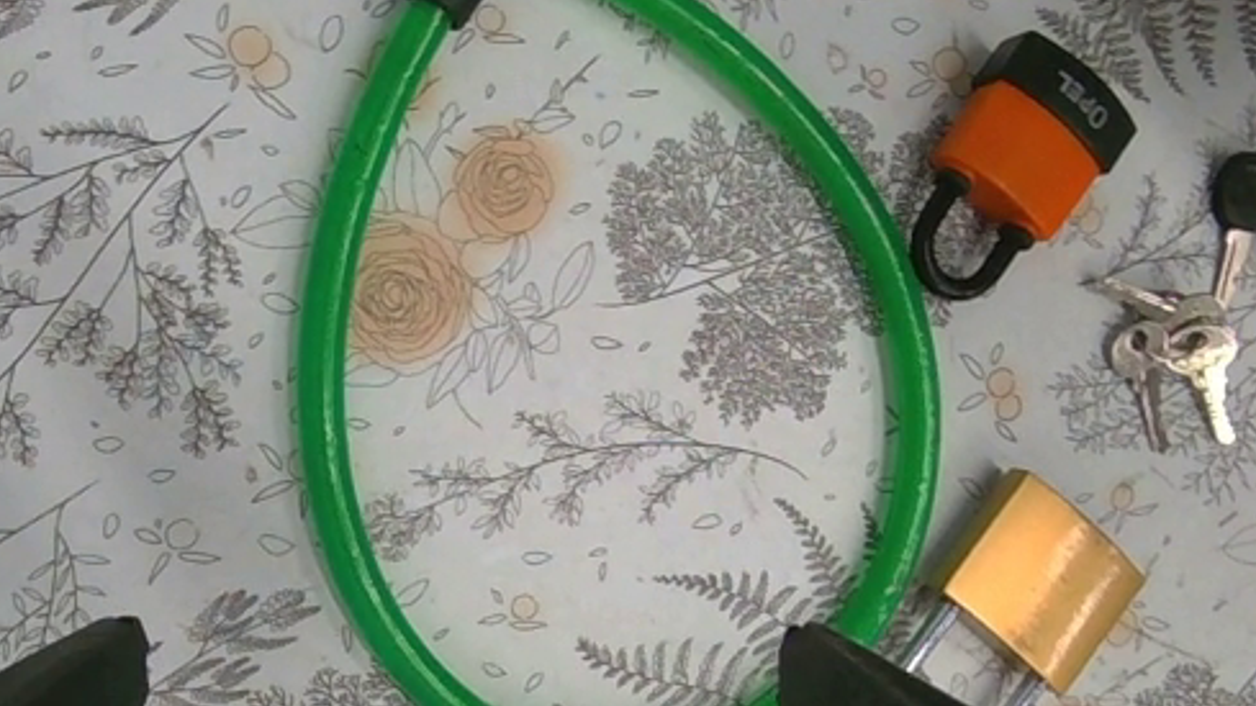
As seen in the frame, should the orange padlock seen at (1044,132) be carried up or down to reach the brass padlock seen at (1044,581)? Down
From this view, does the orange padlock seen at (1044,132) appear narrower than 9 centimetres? Yep
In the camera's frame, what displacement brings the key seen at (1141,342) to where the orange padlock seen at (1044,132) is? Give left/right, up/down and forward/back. Left: 4.8 centimetres, up: 5.4 centimetres and back: 3.5 centimetres
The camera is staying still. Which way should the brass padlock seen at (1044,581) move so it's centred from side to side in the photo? Left
